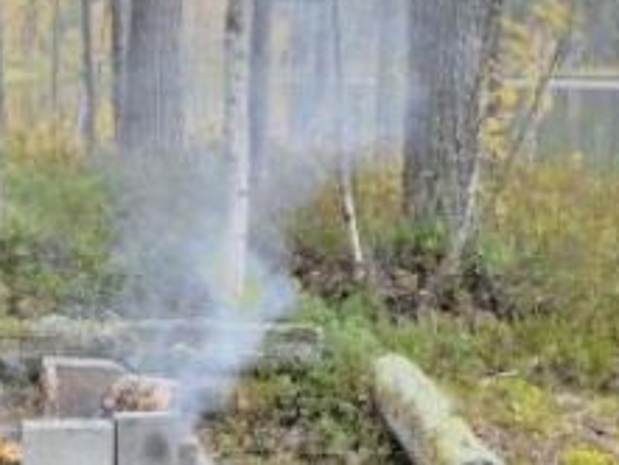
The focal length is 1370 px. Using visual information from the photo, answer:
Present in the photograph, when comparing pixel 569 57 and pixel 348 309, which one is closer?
pixel 348 309

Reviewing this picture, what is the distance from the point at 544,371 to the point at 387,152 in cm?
767

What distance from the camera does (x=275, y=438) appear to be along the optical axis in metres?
6.94

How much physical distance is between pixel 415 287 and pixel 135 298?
6.26ft

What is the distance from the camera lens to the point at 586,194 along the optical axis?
534 inches

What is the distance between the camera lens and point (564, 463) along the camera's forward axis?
275 inches

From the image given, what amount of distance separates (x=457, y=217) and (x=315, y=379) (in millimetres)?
2725

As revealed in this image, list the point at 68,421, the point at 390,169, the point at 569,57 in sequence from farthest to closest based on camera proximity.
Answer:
the point at 390,169
the point at 569,57
the point at 68,421

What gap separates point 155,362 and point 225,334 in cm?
45

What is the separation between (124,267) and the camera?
9.63 m

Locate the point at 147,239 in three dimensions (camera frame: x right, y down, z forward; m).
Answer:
(-1.26, 0.05, 10.65)

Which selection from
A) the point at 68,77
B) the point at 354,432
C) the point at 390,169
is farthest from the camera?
the point at 68,77

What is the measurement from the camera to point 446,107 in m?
10.5

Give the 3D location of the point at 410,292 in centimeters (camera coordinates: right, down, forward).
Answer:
(65, 40, 935)

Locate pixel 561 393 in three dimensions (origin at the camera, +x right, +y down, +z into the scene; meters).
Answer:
(1.43, 0.93, 8.23)

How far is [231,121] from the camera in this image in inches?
351

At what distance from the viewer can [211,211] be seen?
39.4 ft

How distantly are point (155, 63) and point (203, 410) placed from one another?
7982 mm

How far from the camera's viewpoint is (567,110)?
5097cm

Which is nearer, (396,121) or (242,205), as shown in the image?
(242,205)

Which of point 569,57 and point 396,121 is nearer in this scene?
point 569,57

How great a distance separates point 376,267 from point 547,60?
5.98ft

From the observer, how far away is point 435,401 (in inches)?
264
